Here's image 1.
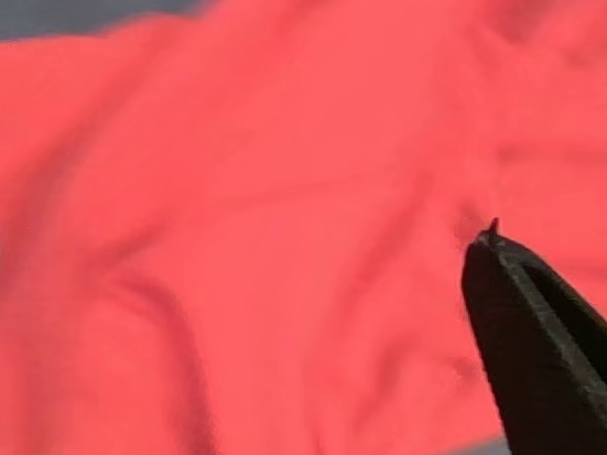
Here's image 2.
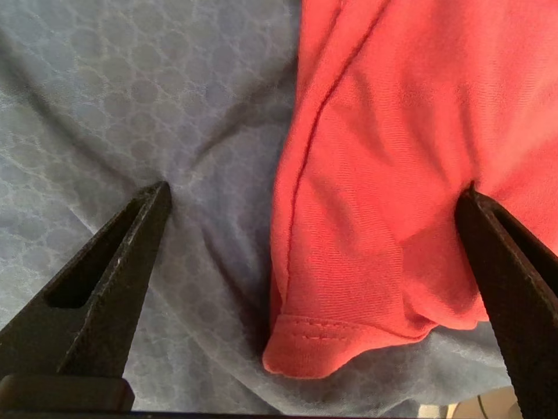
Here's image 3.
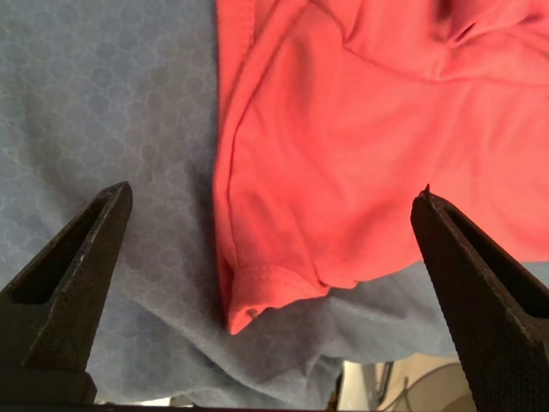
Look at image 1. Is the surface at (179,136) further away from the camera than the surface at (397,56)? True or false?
False.

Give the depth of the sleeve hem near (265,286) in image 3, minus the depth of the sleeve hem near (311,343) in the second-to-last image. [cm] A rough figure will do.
3 cm.

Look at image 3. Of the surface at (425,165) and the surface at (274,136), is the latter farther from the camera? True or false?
False.

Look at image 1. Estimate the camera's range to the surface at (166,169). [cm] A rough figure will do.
21 cm.

